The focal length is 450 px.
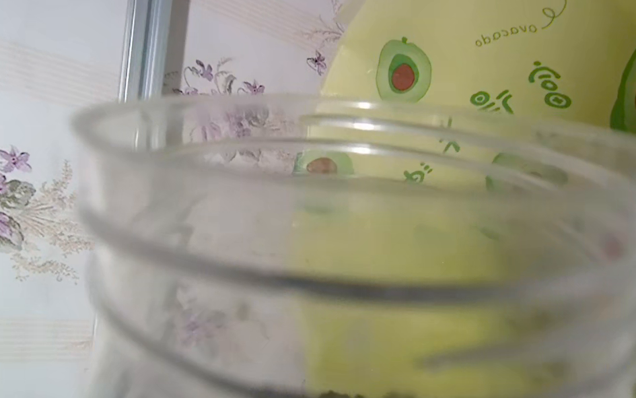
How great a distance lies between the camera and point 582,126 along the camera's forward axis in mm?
300

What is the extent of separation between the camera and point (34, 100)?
41.5 centimetres

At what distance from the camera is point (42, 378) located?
40.6cm

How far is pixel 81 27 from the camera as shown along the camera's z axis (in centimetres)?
43.4

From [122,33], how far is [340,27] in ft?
0.790

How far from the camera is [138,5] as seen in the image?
447 millimetres

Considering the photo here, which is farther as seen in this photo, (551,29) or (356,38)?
(356,38)

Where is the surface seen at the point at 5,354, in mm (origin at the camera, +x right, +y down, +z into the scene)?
(-271, 128, 395)

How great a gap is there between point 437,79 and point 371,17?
5.7cm

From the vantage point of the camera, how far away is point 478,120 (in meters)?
0.317

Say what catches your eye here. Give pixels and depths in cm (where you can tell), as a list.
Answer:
- yellow avocado-print bag [576,7]: 24.2 cm
- uncapped jar [358,302]

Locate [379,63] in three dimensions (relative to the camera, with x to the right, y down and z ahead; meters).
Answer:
(0.039, -0.077, 0.293)

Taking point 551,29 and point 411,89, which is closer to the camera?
point 551,29

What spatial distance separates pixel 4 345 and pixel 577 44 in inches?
18.94

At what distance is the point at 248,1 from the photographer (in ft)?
1.670

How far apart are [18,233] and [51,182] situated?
0.162ft

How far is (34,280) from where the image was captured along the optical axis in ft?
1.343
